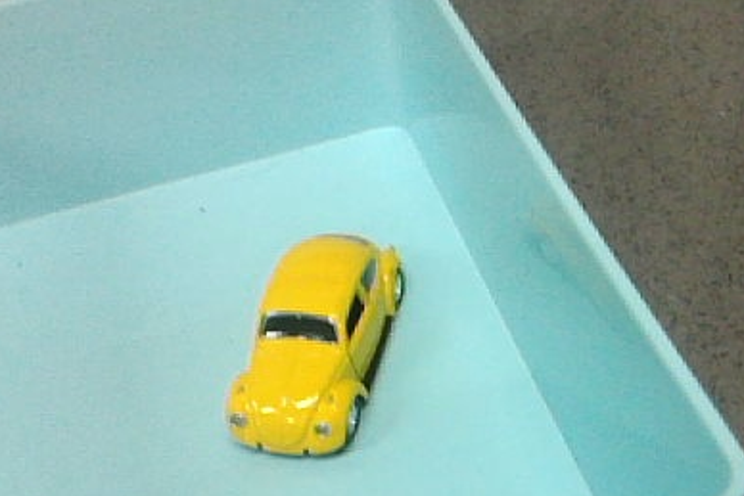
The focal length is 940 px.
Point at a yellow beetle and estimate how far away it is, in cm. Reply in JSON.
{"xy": [334, 293], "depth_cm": 34.5}
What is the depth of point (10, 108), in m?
0.402
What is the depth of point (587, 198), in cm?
42.9
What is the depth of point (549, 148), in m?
0.454
